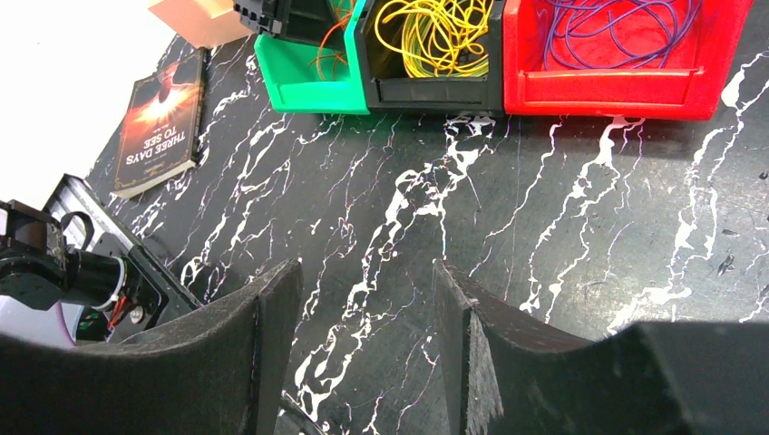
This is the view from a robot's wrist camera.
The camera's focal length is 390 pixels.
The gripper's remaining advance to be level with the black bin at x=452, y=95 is 7 in.
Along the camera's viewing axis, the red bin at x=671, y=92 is 9 in out.
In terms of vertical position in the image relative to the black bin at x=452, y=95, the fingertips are further down.
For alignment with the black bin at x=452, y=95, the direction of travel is right.
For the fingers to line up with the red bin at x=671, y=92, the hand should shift 7 in right.
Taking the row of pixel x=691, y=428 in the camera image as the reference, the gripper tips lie above it.
